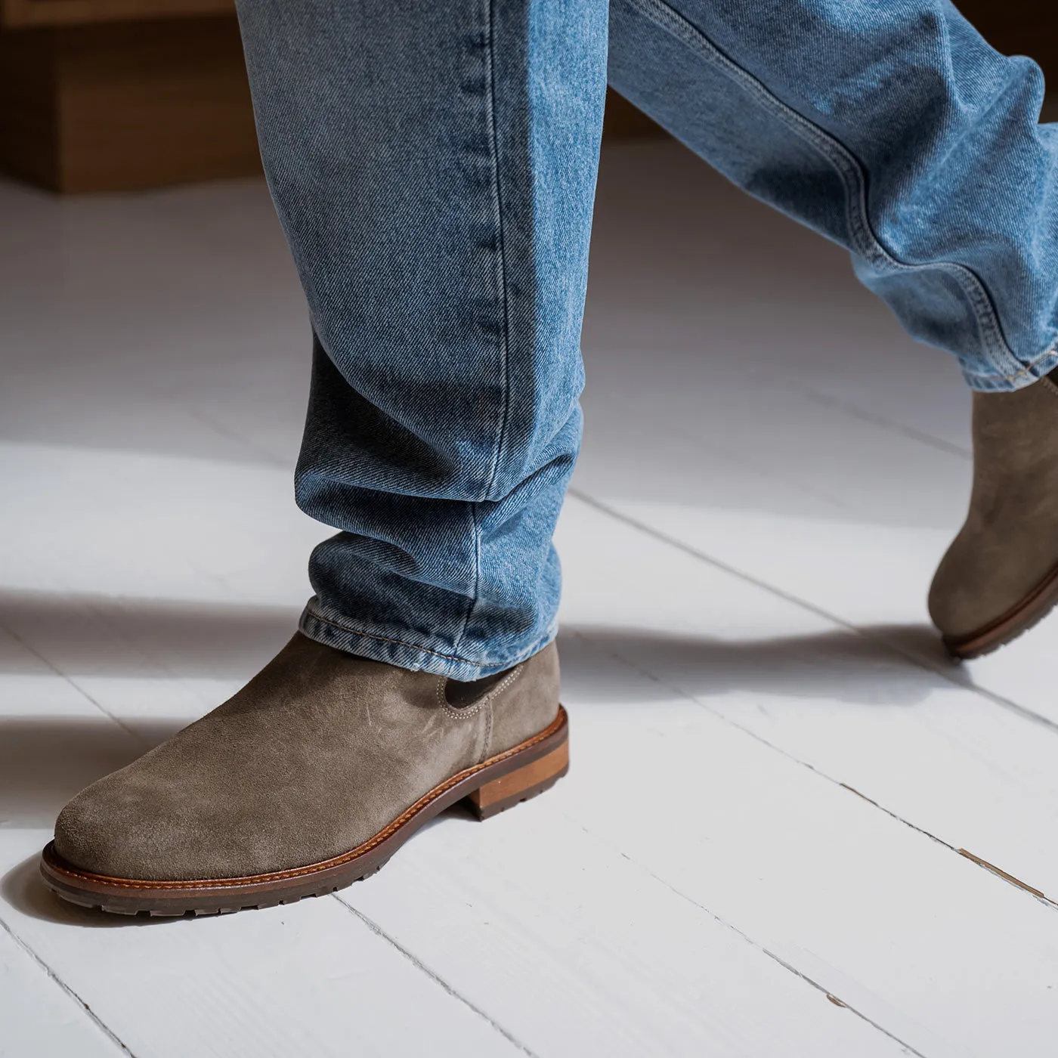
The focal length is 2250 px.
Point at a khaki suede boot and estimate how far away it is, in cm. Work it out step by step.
Position in the image: (304, 782)
Endpoints: (41, 870), (558, 697)
Apparent span = sqrt((558 - 41)^2 + (870 - 697)^2) = 545 px
Actual span: about 27.1 cm
Depth = focal length * actual span / apparent span = 2250 * 27.1 / 545 = 111.9 cm
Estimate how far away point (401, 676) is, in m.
1.138
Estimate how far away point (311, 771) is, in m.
1.117
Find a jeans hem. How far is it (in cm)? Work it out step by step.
Position in the image: (406, 651)
Endpoints: (298, 627), (542, 648)
Apparent span = sqrt((542 - 298)^2 + (648 - 627)^2) = 245 px
Actual span: about 12.3 cm
Depth = focal length * actual span / apparent span = 2250 * 12.3 / 245 = 113.0 cm
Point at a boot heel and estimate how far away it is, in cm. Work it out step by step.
Position in the image: (521, 783)
Endpoints: (471, 809), (568, 756)
Apparent span = sqrt((568 - 471)^2 + (809 - 756)^2) = 111 px
Actual span: about 5.9 cm
Depth = focal length * actual span / apparent span = 2250 * 5.9 / 111 = 119.6 cm
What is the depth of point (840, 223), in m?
1.243
